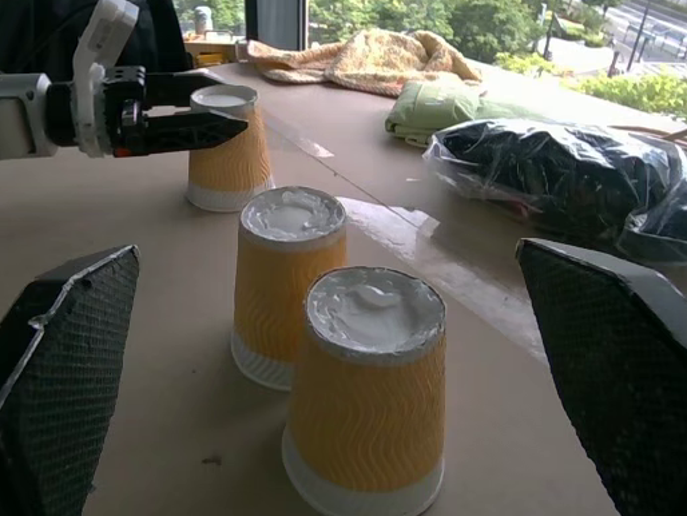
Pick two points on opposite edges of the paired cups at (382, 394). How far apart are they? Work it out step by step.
Real size ≈ 5.9 cm
Edge pixels: (291, 393), (443, 396)
Size in pixels = √((443 - 291)² + (396 - 393)²) = 152 px
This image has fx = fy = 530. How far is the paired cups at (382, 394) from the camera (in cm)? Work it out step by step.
Depth = focal length · real size / size in pixels = 530 · 5.9 / 152 = 20.6 cm
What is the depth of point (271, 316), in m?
0.26
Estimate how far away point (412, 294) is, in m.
0.21
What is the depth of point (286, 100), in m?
0.66
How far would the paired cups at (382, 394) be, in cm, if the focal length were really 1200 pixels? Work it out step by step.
Depth = focal length · real size / size in pixels = 1200 · 5.9 / 152 = 46.6 cm
